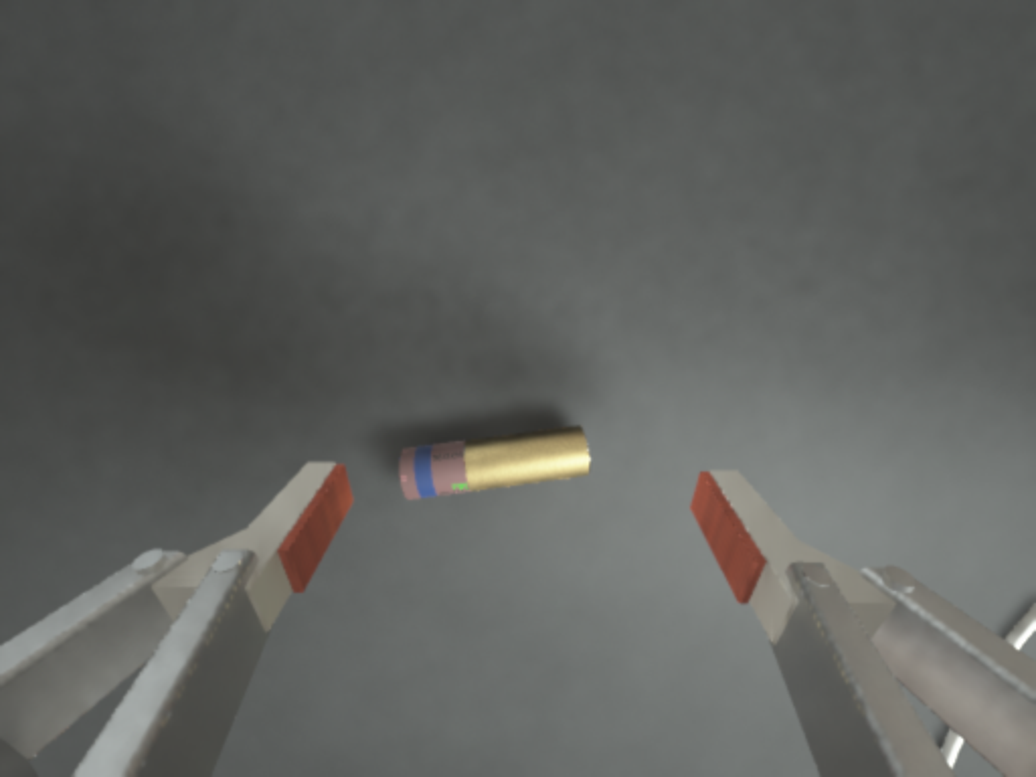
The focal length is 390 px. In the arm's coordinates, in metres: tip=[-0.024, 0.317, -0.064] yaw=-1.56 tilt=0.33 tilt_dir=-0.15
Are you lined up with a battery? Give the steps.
Battery: at (494, 462)
Going straight down, the gripper lands at: (517, 454)
Gap right in the picture ≈ -0.008 m
Gap up in the picture ≈ -0.003 m
Picture right, in the arm's axes = (cos(yaw), sin(yaw)) = (cos(-1.56), sin(-1.56)) = (0.011, -1.000)
Picture up, in the arm's axes = (-sin(yaw), cos(yaw)) = (1.000, 0.011)
Move = gap right × picture right + gap up × picture up = -0.008 × (0.011, -1.000) + (-0.003) × (1.000, 0.011) = (-0.003, 0.008) m
New position = tip + move = (-0.024, 0.317) + (-0.003, 0.008) = (-0.027, 0.325) m
Length of the move = √((-0.003)² + 0.008²) = 0.009 m
Lined up (within 0.02 m)? 0.009 < 0.02, so yes
